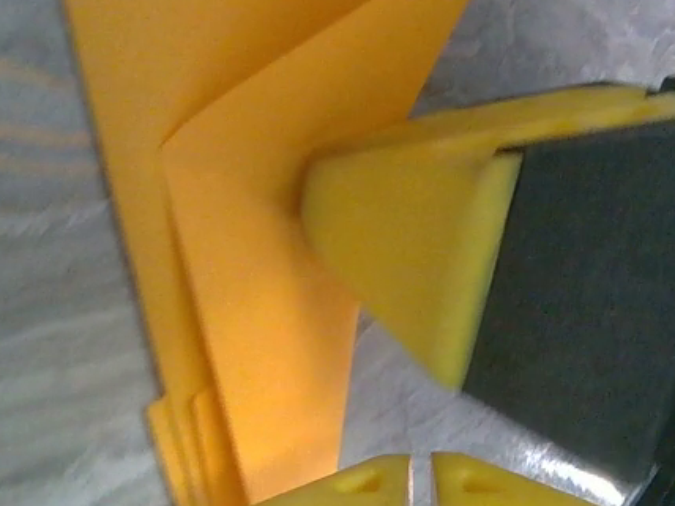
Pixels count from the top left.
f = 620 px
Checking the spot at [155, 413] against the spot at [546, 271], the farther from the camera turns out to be the spot at [155, 413].
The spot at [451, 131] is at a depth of 3.9 in.
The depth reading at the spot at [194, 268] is 4.0 in.
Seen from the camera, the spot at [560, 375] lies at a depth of 3.4 in.
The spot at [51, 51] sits 3.3 in from the camera.
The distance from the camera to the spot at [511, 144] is 3.2 in.
